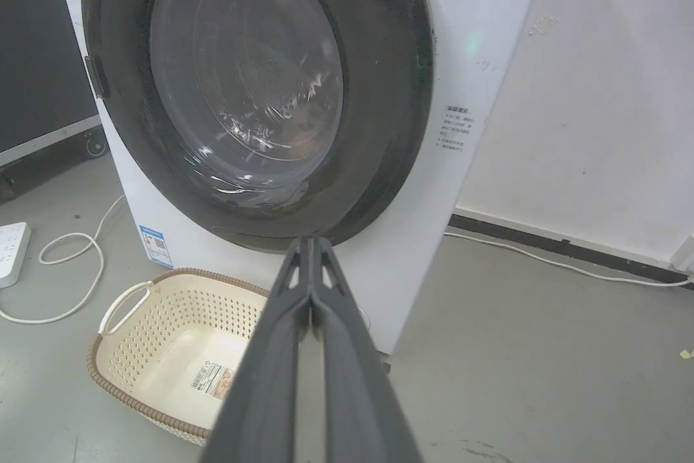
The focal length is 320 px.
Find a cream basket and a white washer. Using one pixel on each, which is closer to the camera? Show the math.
Cream basket: pixel (163, 359), depth ≈ 61.0 cm
White washer: pixel (294, 114), depth ≈ 45.0 cm
Comparison: 45.0 < 61.0
Answer: white washer
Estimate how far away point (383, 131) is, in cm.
33.4
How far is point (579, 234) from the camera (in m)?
0.848
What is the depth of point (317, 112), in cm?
42.8
